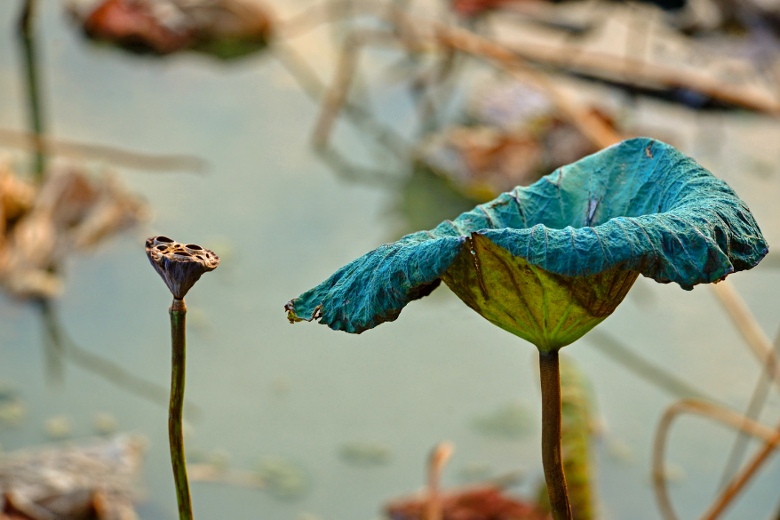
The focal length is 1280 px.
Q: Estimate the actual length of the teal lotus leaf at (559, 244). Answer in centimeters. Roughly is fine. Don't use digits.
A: forty-four centimetres
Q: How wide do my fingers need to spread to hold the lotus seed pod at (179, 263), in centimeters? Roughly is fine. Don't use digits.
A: six centimetres
